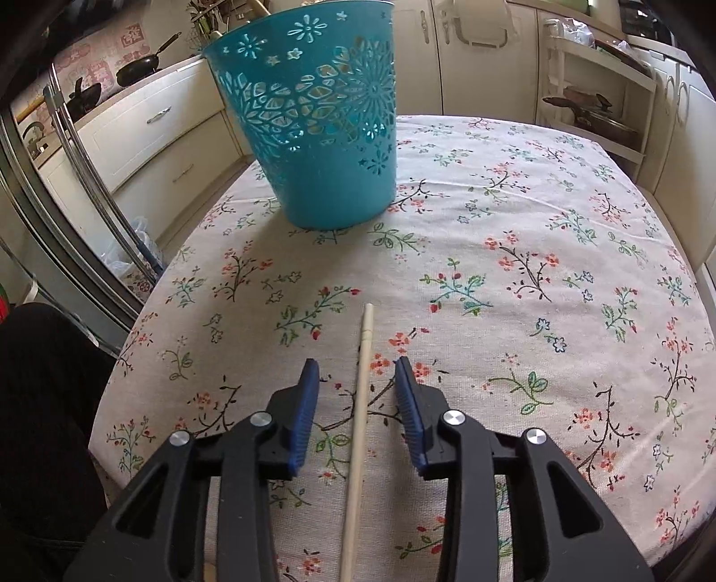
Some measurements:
### The spot at (225, 270) is it farther from camera than the spot at (363, 441)? (Y/N)
Y

### What's the distance from my viewpoint to the spot at (494, 440), in cm?
6.8 cm

### Tell me the distance from the viewpoint to the spot at (302, 243). Give it in cm.
19.9 cm

### Please report the distance between the lens and the spot at (233, 245). Give it in cm.
21.4 cm

### How far away from the viewer does the spot at (399, 167) sit, in cm?
24.5 cm

### How far off is the spot at (129, 345) from whoever took this picture, in cm?
16.4 cm

### how far away is the spot at (225, 270) from the spot at (129, 345)
Give it in cm.
10.7 cm

